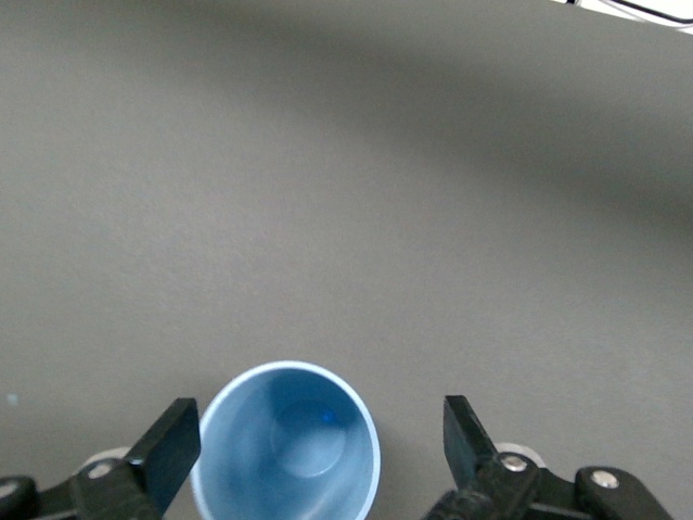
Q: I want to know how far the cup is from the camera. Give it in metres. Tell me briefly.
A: The distance from the camera to the cup is 0.262m.
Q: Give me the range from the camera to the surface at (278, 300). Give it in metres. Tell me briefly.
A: The z-distance from the camera to the surface at (278, 300) is 0.302m.
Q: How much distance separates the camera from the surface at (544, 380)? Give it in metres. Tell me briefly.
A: The surface at (544, 380) has a depth from the camera of 0.283m.
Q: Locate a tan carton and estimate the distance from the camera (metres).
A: I don't see a tan carton.
